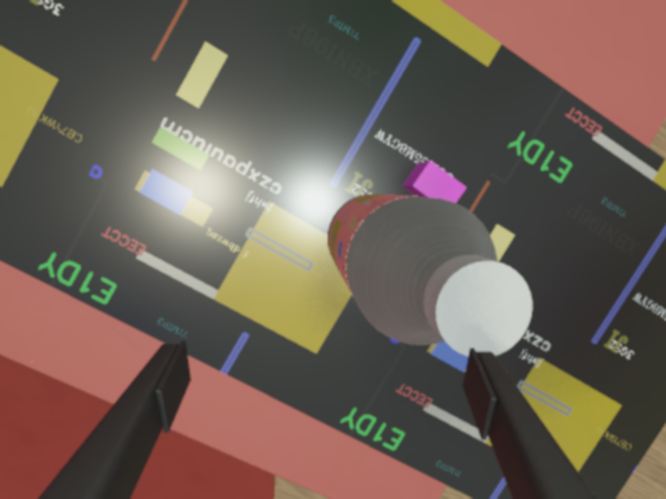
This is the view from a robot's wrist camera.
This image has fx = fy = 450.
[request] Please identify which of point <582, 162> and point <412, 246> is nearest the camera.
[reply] The closer one is point <412, 246>.
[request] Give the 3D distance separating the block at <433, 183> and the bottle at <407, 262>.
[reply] roughly 151 mm
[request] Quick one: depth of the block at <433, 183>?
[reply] 299 mm or so.
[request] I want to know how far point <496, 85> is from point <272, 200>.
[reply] Around 183 mm, point to point.
